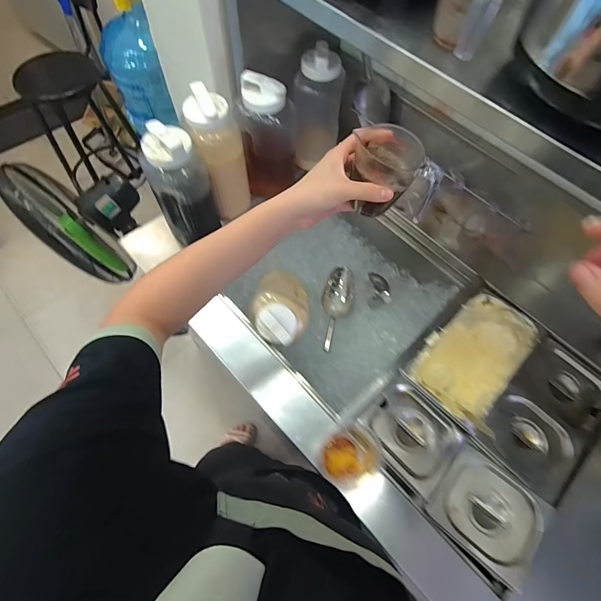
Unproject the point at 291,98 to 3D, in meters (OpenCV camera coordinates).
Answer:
(-0.020, -0.465, 0.783)

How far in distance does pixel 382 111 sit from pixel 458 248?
38.5 cm

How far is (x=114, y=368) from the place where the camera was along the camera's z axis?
0.878ft

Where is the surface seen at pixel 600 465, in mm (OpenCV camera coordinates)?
(581, 320, 659)

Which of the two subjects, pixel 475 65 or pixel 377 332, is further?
pixel 377 332

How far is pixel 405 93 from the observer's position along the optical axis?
765 millimetres

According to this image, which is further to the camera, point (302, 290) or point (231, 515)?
point (302, 290)

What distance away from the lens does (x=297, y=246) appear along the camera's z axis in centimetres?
103.0

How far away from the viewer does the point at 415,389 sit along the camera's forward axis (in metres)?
0.69

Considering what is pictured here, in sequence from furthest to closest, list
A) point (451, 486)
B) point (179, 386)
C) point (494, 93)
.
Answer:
point (179, 386) → point (451, 486) → point (494, 93)

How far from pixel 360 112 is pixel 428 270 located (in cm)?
45.1

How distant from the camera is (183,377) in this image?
4.447 feet

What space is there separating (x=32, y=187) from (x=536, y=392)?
1.33 metres

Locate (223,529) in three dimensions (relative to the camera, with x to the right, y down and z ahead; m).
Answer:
(-0.053, 0.155, 0.231)

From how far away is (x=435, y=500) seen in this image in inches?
24.50

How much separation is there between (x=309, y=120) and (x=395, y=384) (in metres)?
0.64

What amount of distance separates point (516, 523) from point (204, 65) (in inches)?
42.95

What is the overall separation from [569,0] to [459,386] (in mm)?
710

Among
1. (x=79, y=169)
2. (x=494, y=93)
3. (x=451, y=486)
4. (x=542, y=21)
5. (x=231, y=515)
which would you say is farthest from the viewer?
(x=79, y=169)

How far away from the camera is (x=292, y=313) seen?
0.75 m

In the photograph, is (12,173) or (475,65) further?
(12,173)

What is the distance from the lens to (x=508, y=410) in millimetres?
695

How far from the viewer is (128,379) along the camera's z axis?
0.27 metres
